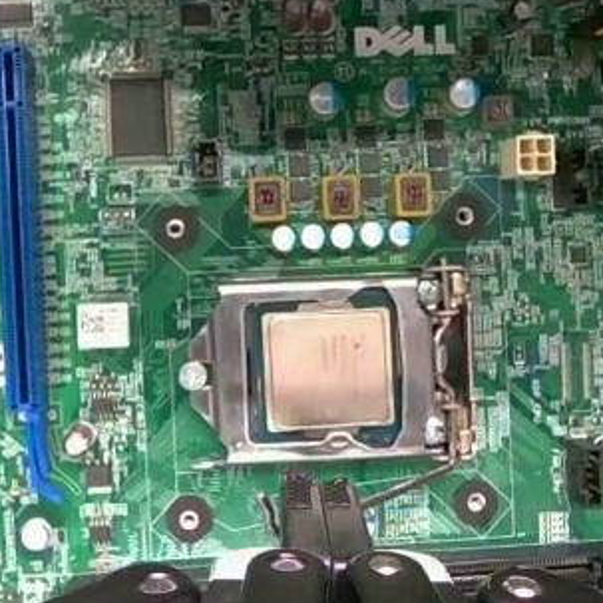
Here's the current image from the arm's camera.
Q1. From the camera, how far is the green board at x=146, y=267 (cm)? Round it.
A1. 20cm, roughly.

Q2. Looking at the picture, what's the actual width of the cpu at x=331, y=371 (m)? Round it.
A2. It's about 0.03m across.

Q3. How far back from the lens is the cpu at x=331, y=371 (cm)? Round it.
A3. Maybe 20cm.

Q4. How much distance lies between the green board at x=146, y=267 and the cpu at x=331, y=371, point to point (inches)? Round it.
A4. The distance is about 2in.

